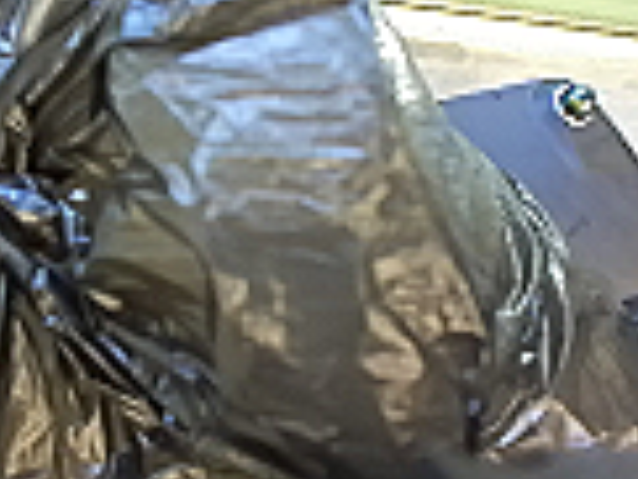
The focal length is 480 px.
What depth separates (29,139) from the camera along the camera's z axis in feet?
0.436

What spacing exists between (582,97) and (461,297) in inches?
23.22

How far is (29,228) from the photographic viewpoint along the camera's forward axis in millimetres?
127

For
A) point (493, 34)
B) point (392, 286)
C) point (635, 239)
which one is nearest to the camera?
point (392, 286)

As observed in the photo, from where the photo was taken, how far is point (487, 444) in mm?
135

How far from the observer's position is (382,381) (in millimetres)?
125

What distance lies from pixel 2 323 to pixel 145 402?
0.151 feet

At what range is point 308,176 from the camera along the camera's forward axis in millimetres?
124

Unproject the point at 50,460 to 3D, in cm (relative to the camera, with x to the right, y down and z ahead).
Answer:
(-7.5, 6.2, 12.7)

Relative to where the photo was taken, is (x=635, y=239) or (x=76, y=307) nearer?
(x=76, y=307)

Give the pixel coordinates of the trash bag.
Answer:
(282,255)

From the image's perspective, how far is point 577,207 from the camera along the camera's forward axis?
0.565 m

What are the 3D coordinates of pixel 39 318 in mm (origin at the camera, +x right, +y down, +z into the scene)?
(-79, 23, 129)

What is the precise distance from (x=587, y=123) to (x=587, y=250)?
0.562ft

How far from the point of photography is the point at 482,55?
37.53 inches

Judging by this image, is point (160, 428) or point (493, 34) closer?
point (160, 428)

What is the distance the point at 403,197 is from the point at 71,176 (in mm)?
93

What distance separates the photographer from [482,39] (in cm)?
96.2
